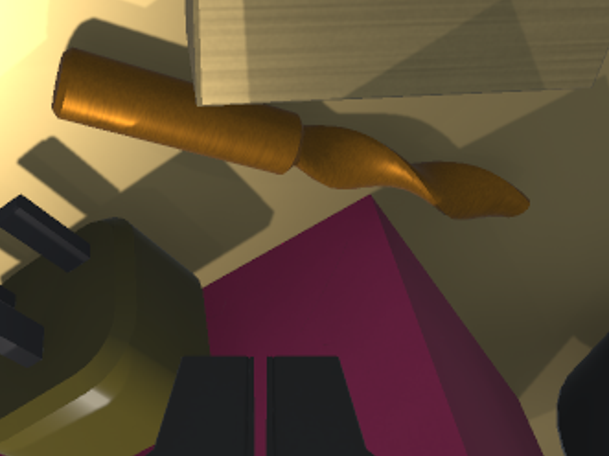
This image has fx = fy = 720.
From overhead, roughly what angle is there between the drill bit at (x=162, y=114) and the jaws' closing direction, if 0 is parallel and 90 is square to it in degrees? 23°.
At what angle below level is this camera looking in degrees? 46°.
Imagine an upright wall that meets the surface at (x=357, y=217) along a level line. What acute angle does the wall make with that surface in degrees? 0°.
